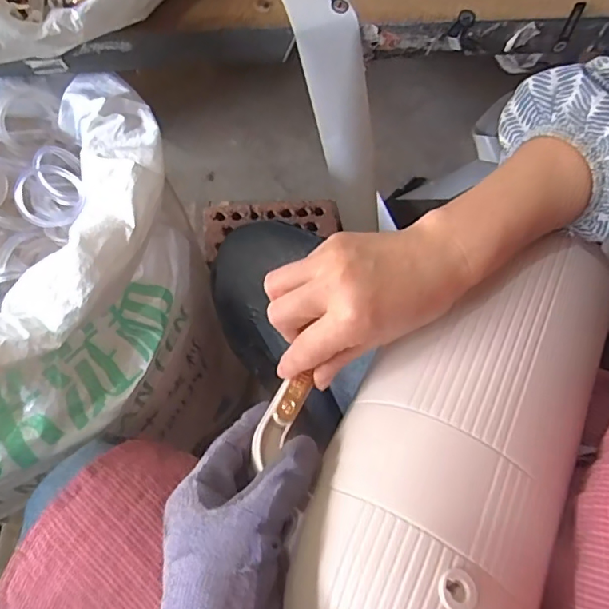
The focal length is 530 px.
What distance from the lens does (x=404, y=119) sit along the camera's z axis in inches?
50.43

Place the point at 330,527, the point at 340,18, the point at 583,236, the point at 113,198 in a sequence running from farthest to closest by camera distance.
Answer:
the point at 340,18 → the point at 113,198 → the point at 583,236 → the point at 330,527

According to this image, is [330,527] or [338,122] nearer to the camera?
[330,527]

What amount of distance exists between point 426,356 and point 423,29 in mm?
309

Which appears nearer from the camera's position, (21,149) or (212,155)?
(21,149)

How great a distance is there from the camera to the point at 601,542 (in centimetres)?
28.0

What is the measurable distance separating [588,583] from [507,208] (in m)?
0.19

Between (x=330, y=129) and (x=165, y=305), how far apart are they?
22.8 centimetres

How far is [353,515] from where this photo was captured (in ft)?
0.93

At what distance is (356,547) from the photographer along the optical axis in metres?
0.28

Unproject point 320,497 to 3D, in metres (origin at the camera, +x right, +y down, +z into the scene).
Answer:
(0.007, 0.102, 0.307)

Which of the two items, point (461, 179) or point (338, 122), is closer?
point (338, 122)

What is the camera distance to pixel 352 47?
447 mm

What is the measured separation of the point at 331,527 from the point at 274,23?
0.38 m

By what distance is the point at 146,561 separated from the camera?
35.5cm

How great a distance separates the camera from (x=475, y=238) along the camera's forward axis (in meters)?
0.30

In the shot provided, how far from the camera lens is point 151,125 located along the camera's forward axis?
44.0cm

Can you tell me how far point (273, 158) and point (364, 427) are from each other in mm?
1032

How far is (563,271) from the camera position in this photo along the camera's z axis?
0.36 meters

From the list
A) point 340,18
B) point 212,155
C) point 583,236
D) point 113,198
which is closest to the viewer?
point 583,236

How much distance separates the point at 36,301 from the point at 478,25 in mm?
442

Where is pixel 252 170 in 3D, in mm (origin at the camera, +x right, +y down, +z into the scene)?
(-131, -334, 1252)

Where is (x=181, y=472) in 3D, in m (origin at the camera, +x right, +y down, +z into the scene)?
(-0.091, 0.119, 0.401)
